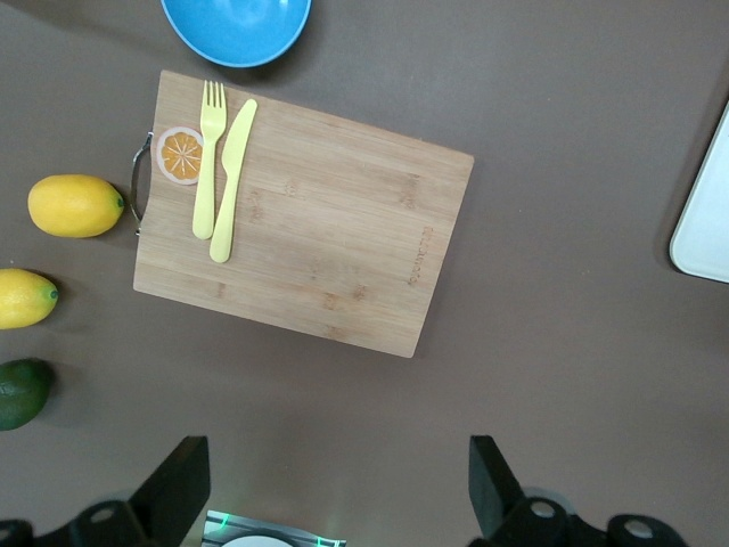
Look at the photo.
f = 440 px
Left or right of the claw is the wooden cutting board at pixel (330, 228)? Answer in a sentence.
For the wooden cutting board, it's left.
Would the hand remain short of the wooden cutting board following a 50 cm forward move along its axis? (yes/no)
no
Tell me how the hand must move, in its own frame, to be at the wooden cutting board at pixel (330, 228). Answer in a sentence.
It's 3.0 cm left, 8.8 cm up and 32.1 cm forward in the gripper's frame.
